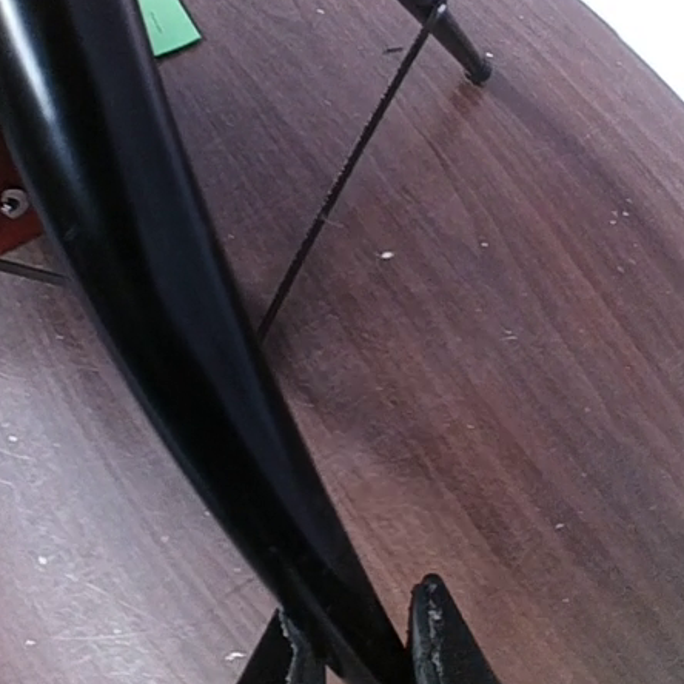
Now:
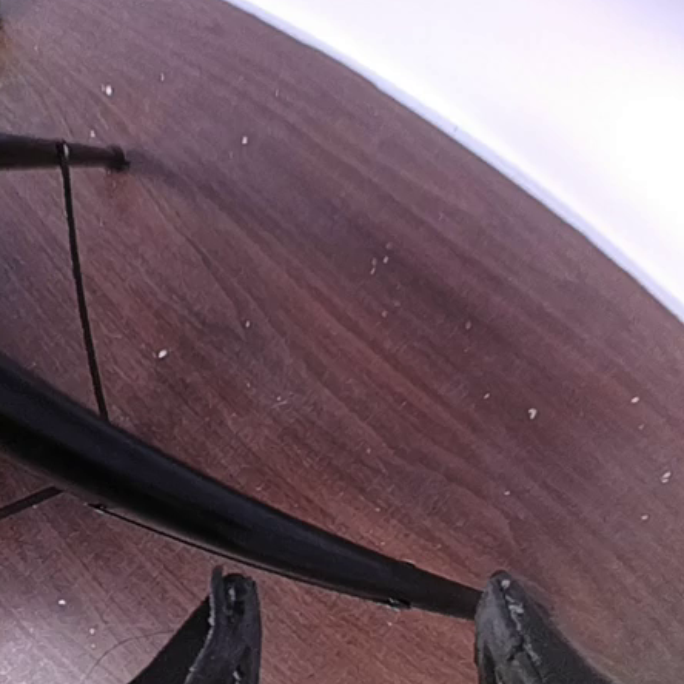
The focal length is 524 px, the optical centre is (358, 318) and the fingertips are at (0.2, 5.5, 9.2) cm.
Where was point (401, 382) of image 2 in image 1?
[627, 345]
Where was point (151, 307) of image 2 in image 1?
[380, 201]
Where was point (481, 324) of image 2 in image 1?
out of view
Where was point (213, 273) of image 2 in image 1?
[453, 183]
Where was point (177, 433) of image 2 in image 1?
[392, 347]
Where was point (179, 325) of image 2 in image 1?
[409, 228]
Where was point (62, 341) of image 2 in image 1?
[269, 217]
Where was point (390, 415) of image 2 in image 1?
[613, 377]
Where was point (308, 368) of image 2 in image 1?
[542, 307]
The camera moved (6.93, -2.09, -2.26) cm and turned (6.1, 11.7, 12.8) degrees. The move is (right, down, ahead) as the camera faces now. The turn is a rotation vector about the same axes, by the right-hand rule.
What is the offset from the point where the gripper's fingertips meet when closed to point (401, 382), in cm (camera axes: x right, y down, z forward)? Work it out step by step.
In image 1: (627, 345)
Lens distortion: too large to triangulate
Depth ≈ 30.5 cm
Right of the camera = (x - centre x) * depth / focal length = (401 - 358) * 30.5 / 524 = 2.5 cm
Down from the camera = (y - centre y) * depth / focal length = (382 - 318) * 30.5 / 524 = 3.7 cm
Offset = (right, down, depth) - fingertips = (2.5, 3.7, 30.5) - (0.2, 5.5, 9.2) = (2.3, -1.8, 21.3) cm
Between the fingers? no
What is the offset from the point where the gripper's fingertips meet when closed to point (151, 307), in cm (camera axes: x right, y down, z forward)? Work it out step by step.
In image 1: (380, 201)
Lens distortion: too large to triangulate
Depth ≈ 29.9 cm
Right of the camera ≈ -12.5 cm
Down from the camera ≈ -0.7 cm
Offset = (right, down, depth) - fingertips = (-12.5, -0.7, 29.9) - (0.2, 5.5, 9.2) = (-12.7, -6.2, 20.7) cm
Between the fingers? no
